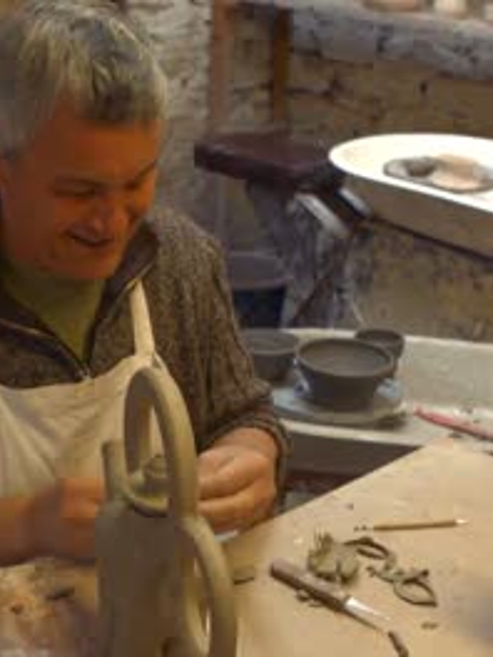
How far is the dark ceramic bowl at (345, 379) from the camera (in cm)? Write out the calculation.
Edge pixels: (295, 363), (395, 363)
True size across the line of sight ≈ 20.2 cm
Size in the image = 395 - 295 = 100 px
Focal length ≈ 1370 px
Depth = focal length × true size / size in the image = 1370 × 20.2 / 100 = 276.7 cm
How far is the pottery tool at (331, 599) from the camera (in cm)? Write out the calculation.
Edge pixels: (270, 564), (391, 626)
True size across the line of sight ≈ 15.7 cm
Size in the image = √((391 - 270)² + (626 - 564)²) = 136 px
Depth = focal length × true size / size in the image = 1370 × 15.7 / 136 = 158.2 cm
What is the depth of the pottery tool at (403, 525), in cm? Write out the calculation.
Edge pixels: (353, 528), (467, 522)
True size across the line of sight ≈ 14.5 cm
Size in the image = √((467 - 353)² + (528 - 522)²) = 114 px
Depth = focal length × true size / size in the image = 1370 × 14.5 / 114 = 174.3 cm
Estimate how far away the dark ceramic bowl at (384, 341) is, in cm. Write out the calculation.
Edge pixels: (357, 330), (403, 354)
True size across the line of sight ≈ 11.1 cm
Size in the image = √((403 - 357)² + (354 - 330)²) = 52 px
Depth = focal length × true size / size in the image = 1370 × 11.1 / 52 = 292.4 cm
